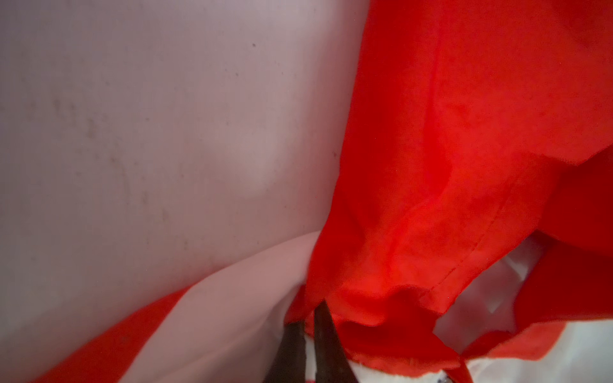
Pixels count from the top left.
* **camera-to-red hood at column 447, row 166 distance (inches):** 4
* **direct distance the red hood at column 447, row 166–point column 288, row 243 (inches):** 3
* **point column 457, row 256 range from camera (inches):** 4
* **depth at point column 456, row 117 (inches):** 4
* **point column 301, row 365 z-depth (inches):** 3
